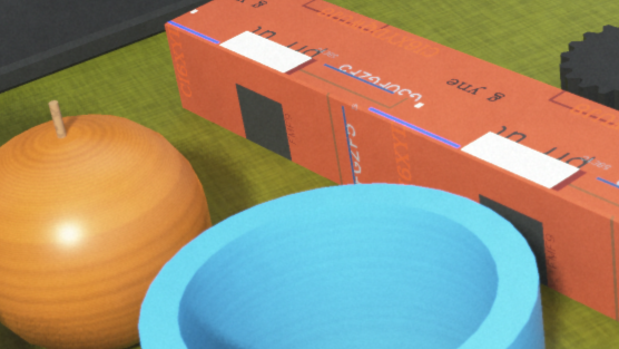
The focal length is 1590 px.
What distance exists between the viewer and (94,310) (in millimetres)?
417

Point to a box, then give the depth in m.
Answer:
(468, 135), 0.454 m

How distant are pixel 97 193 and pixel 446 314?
0.096 m

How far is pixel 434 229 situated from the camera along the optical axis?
1.311 ft

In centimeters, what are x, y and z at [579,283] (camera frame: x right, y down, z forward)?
(7.3, 3.0, 43.1)

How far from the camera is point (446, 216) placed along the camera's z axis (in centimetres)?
39.4

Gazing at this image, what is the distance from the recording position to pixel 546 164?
43.4cm

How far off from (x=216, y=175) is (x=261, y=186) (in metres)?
0.018

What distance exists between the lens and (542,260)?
1.441ft

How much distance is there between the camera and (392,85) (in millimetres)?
486

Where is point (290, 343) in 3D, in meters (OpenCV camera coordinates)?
(-0.005, 0.045, 0.424)

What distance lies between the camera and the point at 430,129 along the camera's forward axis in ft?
1.508

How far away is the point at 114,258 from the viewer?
413 millimetres
